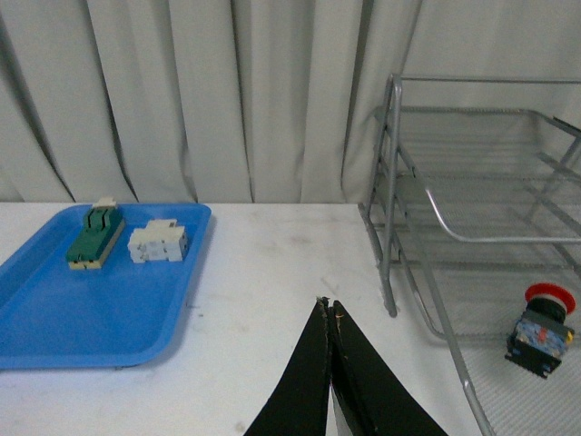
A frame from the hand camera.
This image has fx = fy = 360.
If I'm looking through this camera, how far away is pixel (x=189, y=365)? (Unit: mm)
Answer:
Roughly 396 mm
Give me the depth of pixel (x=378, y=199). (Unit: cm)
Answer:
Roughly 67.5 cm
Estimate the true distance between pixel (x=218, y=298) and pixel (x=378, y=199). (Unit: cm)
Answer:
Roughly 35.2 cm
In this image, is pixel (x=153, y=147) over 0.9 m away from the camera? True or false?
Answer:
False
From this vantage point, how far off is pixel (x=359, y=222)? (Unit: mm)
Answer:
Roughly 649 mm
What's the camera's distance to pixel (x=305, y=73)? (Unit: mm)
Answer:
Roughly 552 mm
